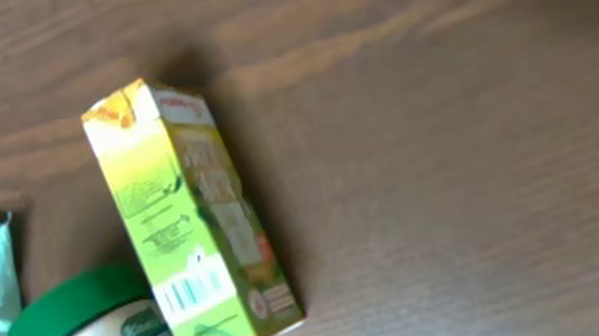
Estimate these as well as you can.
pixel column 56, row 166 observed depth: 37.5 cm
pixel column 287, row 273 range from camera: 32.3 cm
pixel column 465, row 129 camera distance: 29.6 cm
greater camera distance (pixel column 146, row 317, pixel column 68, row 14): pixel column 68, row 14
